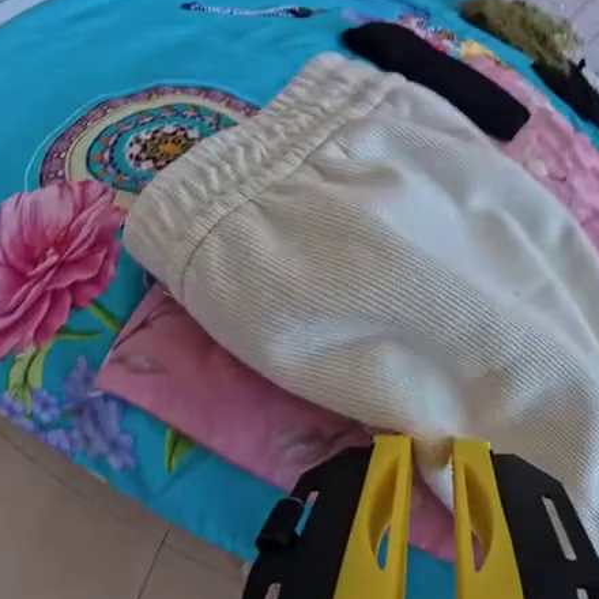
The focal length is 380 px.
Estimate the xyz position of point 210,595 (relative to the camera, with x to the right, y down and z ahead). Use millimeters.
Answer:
(-216, 521, 591)

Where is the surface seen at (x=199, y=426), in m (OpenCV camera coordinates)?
(-0.057, 0.064, 0.205)

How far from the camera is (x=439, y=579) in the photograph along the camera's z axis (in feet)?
0.634

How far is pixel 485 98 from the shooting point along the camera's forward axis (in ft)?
1.693

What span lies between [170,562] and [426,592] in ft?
2.014

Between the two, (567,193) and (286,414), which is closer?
(286,414)

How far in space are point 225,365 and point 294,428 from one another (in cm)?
5.2

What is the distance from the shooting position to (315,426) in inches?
8.22

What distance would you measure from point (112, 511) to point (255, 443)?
64.4 centimetres

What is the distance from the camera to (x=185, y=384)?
0.212 meters

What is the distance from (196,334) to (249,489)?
0.094m

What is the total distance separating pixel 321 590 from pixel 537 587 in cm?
4.4

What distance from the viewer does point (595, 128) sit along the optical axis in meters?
0.744

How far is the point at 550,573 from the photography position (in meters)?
0.049

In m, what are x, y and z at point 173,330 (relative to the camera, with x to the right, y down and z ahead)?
(-0.072, 0.014, 0.223)

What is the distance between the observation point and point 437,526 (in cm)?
18.5

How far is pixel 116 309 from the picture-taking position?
0.748 feet

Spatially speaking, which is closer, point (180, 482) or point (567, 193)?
point (180, 482)

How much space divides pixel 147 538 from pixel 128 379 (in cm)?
61.2

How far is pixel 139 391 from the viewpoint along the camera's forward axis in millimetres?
209
